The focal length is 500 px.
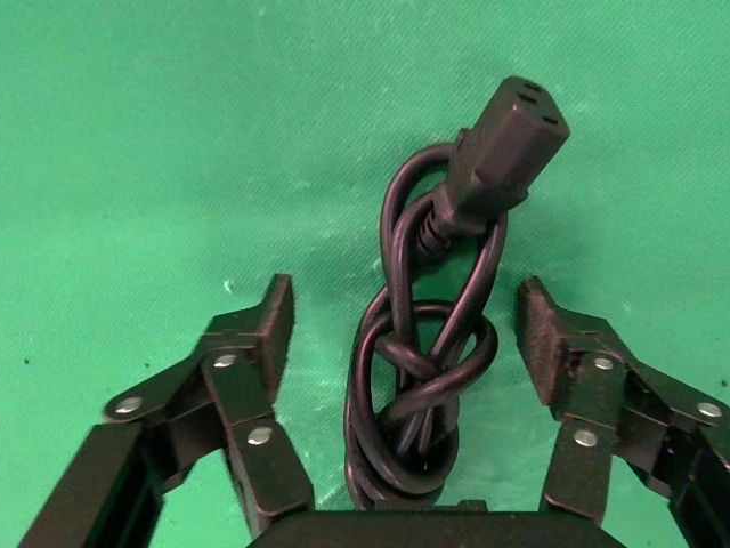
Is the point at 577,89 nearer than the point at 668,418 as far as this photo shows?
No

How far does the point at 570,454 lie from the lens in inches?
3.44

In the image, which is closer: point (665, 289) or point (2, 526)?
point (665, 289)

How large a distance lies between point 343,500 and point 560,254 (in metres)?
0.130

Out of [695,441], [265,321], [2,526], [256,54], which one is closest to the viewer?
[695,441]

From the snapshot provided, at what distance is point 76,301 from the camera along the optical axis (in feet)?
0.638

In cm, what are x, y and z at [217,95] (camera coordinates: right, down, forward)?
(-5.0, -6.0, 16.9)

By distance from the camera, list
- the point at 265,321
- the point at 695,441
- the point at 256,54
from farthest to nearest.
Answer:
1. the point at 256,54
2. the point at 265,321
3. the point at 695,441

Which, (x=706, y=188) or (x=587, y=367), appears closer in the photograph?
(x=587, y=367)

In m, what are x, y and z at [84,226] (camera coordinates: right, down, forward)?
(-0.104, -0.018, 0.186)

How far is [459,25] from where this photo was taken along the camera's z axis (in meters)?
0.156

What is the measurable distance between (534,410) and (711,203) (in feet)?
0.309

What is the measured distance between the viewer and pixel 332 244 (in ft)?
0.584

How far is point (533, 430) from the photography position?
0.189m

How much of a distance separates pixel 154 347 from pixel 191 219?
54 mm

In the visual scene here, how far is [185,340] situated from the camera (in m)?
0.194

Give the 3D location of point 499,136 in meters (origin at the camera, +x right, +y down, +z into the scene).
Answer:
(0.034, -0.035, 0.126)

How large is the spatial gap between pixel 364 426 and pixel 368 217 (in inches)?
2.80

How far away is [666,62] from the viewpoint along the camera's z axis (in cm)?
15.2

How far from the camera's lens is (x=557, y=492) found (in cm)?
8.0

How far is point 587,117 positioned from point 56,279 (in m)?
0.201

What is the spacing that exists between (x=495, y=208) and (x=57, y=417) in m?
0.197

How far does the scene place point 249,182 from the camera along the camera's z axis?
0.175 metres
